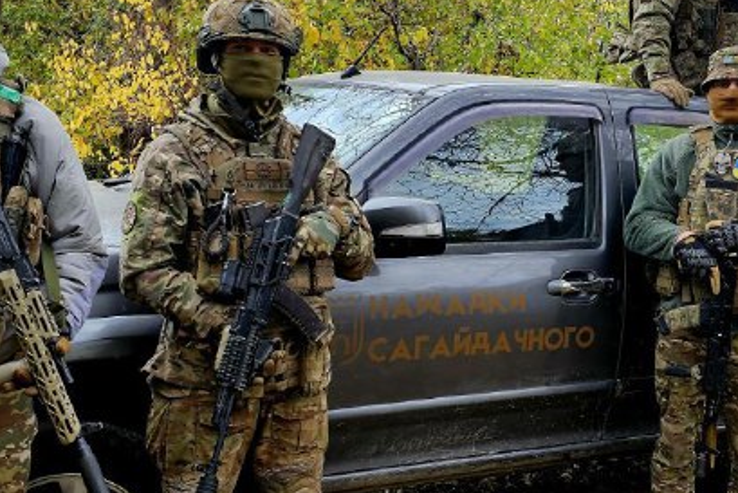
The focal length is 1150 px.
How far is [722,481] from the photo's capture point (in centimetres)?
539

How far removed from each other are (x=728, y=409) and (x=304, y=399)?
1766 millimetres

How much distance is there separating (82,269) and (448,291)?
140 centimetres

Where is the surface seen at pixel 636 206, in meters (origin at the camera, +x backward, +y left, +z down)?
(-4.27, -0.99, -0.15)

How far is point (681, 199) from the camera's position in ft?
13.9

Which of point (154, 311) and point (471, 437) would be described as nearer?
point (154, 311)

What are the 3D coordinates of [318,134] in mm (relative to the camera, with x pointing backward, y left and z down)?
(-3286, 143, -315)

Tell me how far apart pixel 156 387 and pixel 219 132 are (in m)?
0.75

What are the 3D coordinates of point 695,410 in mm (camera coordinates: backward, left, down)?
(-4219, -1206, 607)

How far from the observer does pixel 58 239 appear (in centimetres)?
302

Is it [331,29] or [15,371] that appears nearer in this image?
[15,371]

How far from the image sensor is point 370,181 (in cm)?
386

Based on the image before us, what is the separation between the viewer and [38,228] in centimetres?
292

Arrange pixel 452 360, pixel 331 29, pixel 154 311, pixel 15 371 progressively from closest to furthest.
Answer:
1. pixel 15 371
2. pixel 154 311
3. pixel 452 360
4. pixel 331 29

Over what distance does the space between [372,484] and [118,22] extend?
236 inches

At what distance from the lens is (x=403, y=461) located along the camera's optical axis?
400cm

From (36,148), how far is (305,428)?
1.12 meters

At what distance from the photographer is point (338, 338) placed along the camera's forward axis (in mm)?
3766

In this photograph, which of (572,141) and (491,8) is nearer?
(572,141)

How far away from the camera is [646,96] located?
4701 millimetres

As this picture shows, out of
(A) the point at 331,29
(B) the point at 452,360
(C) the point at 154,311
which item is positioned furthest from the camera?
(A) the point at 331,29

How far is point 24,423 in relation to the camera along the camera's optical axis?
9.71 feet

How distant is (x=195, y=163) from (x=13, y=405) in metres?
0.82
